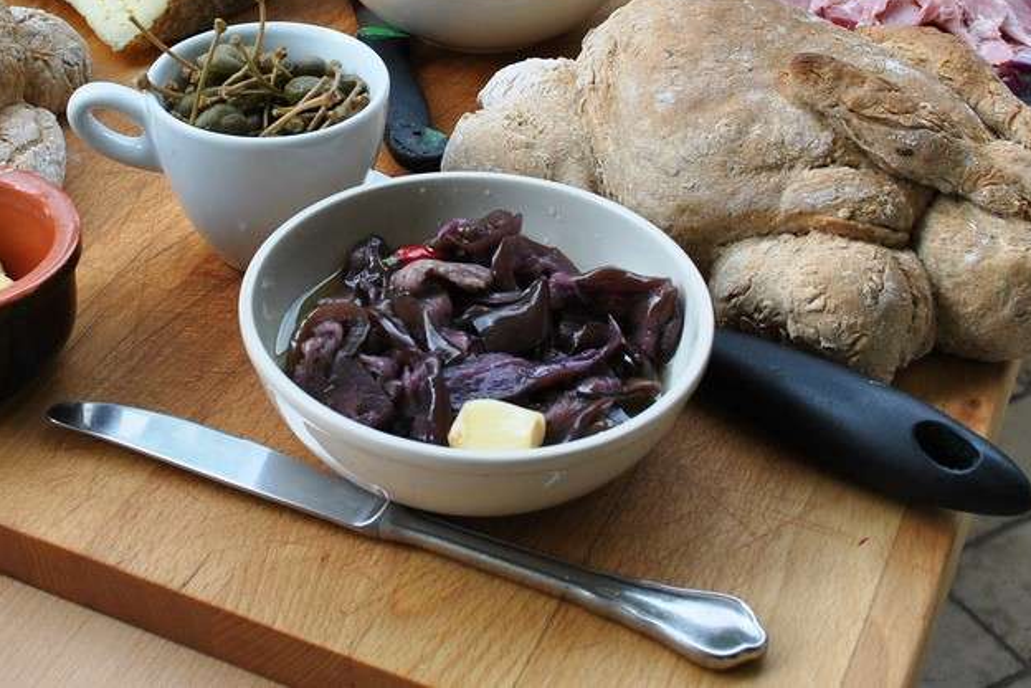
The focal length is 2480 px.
Prompt: depth from camera for the silver butter knife located at (385, 520)
I need it in centimetres. Number only.
Response: 75.3

Prompt: Estimate how far from the lens point (212, 437) is. I need it in centimetres. Number only.
Response: 78.7

Prompt: How far into the scene is the white ceramic cup, counting from the camera, in centimetres? Number only.
Response: 84.0

Prompt: Checking: how far is the silver butter knife located at (385, 520) from the white ceramic cup located at (238, 164), in centimetres? Number only.
Response: 14.6

